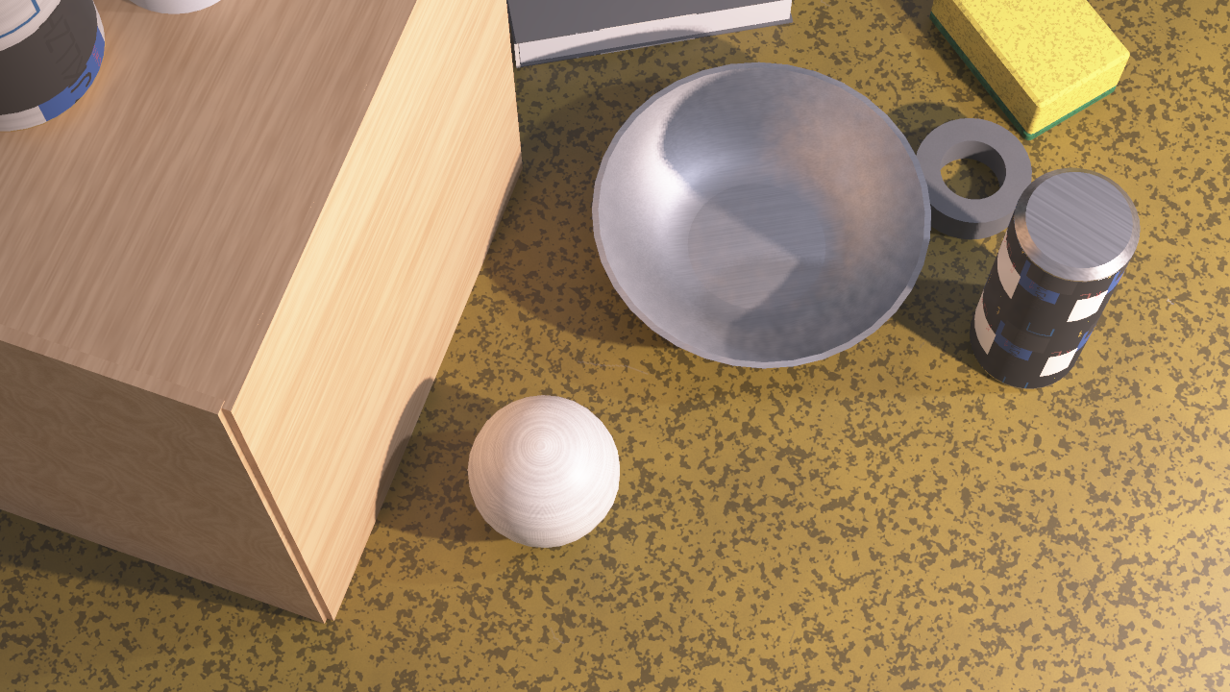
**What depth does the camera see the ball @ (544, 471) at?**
around 92.2 cm

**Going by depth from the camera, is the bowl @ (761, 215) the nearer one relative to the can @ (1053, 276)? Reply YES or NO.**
NO

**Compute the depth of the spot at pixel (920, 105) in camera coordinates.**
around 106.5 cm

